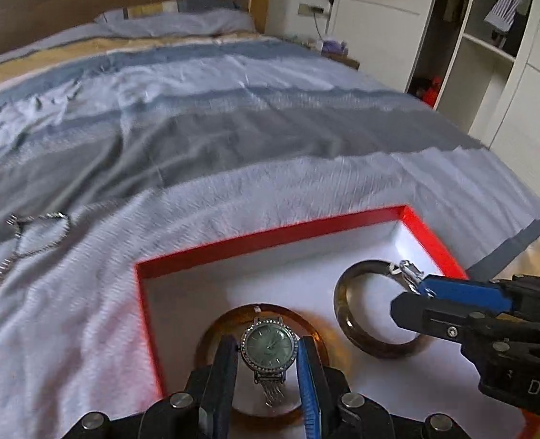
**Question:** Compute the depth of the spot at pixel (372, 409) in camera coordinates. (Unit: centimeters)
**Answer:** 6.6 centimeters

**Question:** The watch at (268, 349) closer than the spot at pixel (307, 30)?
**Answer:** yes

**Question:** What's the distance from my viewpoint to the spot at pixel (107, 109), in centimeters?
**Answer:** 40.4 centimeters

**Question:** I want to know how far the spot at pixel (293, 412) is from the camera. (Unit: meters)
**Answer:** 0.129 meters

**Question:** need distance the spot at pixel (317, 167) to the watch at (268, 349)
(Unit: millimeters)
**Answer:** 228 millimeters

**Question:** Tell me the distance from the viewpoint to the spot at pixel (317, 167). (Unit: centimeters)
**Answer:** 30.2 centimeters

